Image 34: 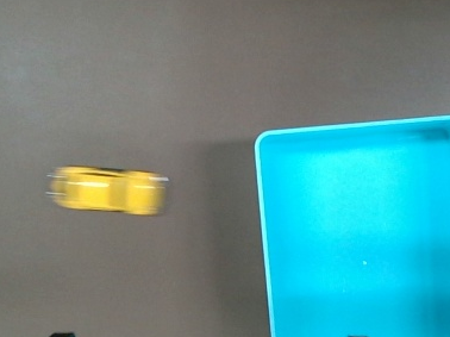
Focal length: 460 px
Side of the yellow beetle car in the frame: left.
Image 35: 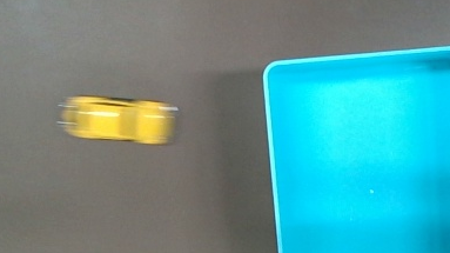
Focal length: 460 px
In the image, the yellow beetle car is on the left.
